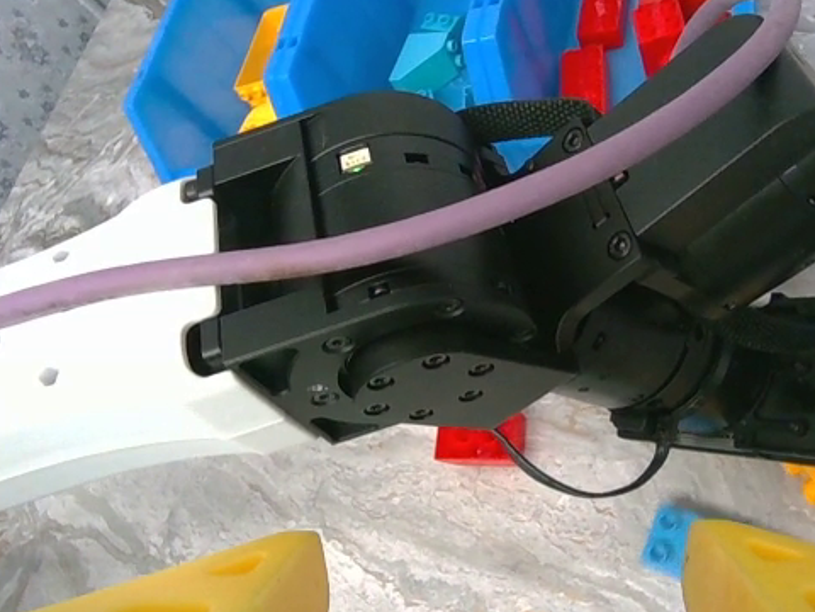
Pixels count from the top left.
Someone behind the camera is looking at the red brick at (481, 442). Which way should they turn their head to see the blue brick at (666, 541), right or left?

right

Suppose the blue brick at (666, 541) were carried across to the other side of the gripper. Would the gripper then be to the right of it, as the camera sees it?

yes

